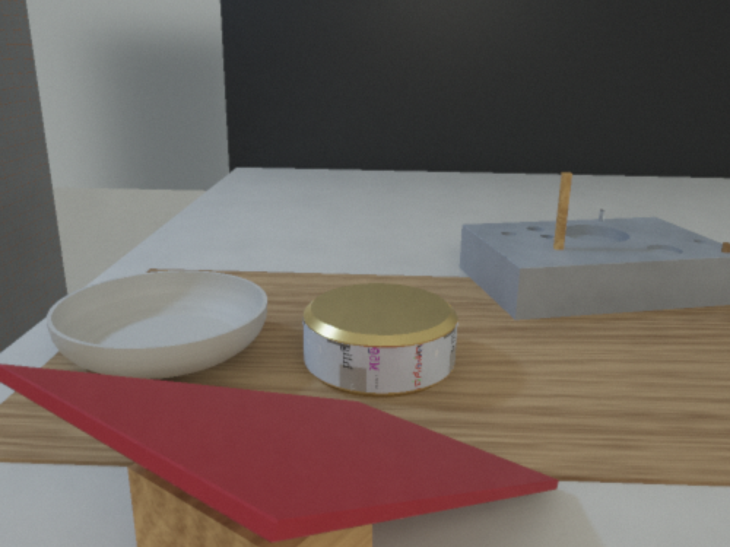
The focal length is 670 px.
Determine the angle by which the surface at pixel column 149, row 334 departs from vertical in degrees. 90
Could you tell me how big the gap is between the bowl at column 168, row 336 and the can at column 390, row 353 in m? 0.022
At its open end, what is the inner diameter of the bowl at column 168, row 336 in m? 0.113
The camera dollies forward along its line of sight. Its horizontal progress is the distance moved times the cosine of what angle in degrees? 19
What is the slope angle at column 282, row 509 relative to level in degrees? 28
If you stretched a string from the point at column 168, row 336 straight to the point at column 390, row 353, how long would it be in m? 0.142
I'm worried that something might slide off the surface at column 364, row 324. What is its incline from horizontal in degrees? 0
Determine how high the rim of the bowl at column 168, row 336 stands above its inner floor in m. 0.024
